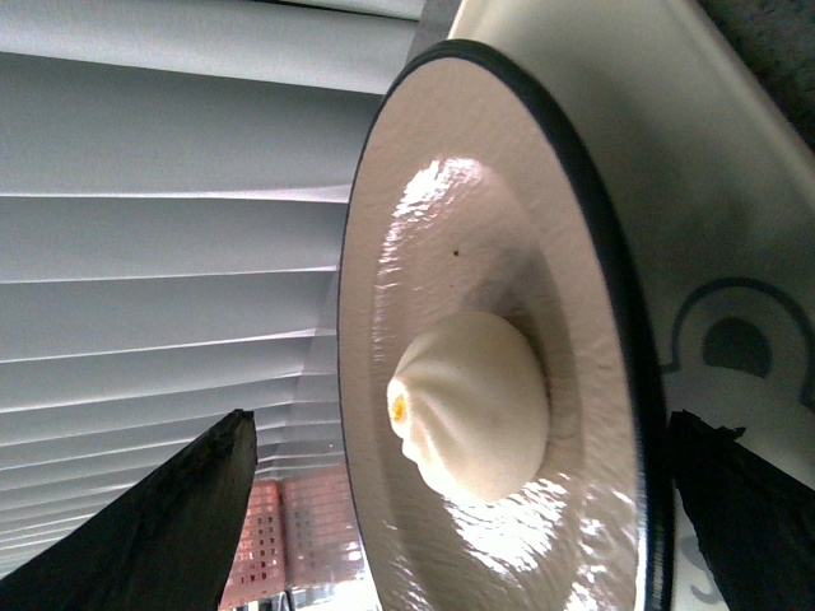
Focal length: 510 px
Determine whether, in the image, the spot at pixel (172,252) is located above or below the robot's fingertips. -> above
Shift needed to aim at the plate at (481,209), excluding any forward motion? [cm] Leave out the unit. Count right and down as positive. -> +1.5, -1.8
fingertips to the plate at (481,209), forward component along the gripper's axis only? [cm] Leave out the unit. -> 7.7
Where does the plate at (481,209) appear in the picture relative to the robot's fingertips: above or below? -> above
